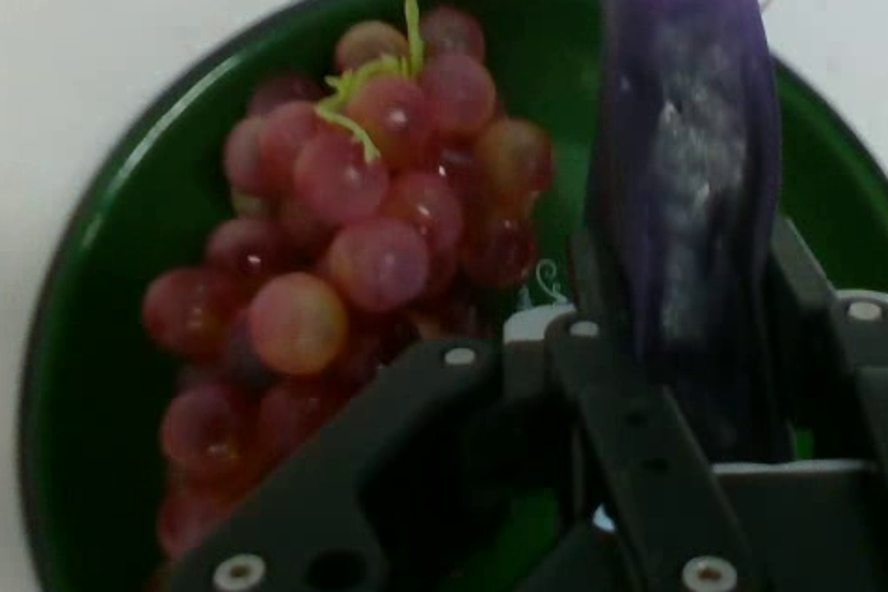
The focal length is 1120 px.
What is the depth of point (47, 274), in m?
0.269
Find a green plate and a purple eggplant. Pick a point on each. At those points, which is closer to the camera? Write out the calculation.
Green plate: pixel (95, 382), depth ≈ 27.1 cm
Purple eggplant: pixel (687, 146), depth ≈ 16.7 cm
Depths: 16.7 < 27.1
Closer: purple eggplant
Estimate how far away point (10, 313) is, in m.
0.293
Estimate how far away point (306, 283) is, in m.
0.227
